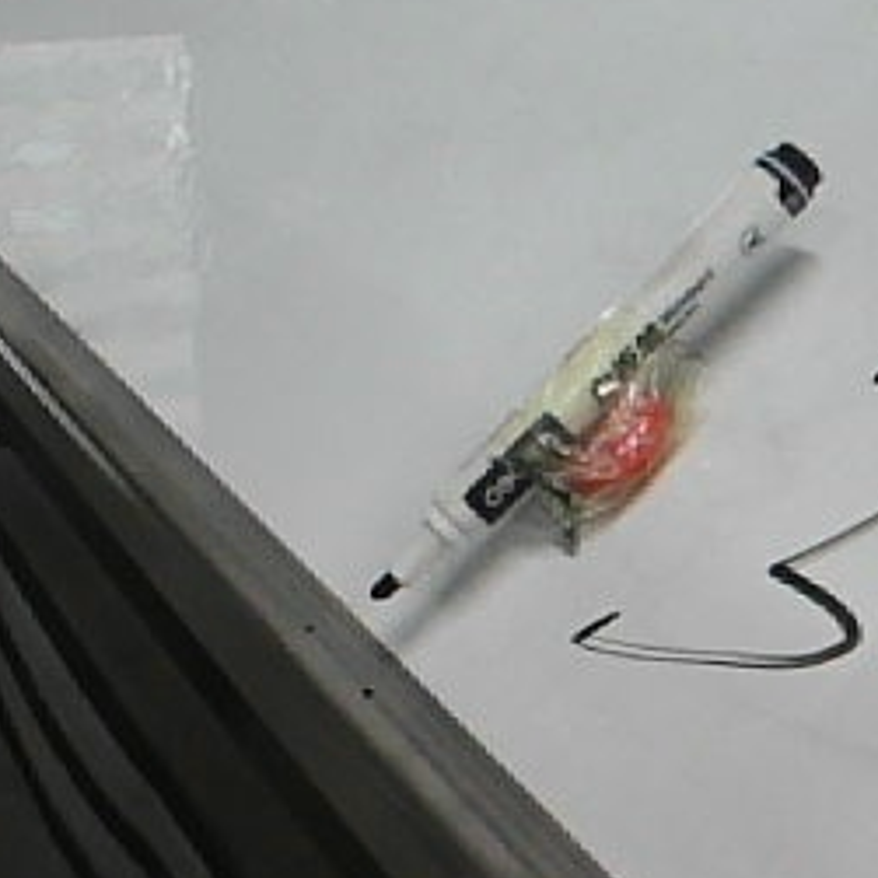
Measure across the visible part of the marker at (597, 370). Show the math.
Actual span ≈ 13.7 cm
Edge pixels: (376, 600), (807, 155)
Span in pixels = √((807 − 376)² + (600 − 155)²) = 620 px
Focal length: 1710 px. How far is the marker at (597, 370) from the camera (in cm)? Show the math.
Distance = focal length × actual span / span in pixels = 1710 × 13.7 / 620 = 37.8 cm
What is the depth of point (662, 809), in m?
0.333
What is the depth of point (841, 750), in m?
0.316
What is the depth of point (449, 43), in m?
0.545
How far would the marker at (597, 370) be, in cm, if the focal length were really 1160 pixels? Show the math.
Distance = focal length × actual span / span in pixels = 1160 × 13.7 / 620 = 25.6 cm
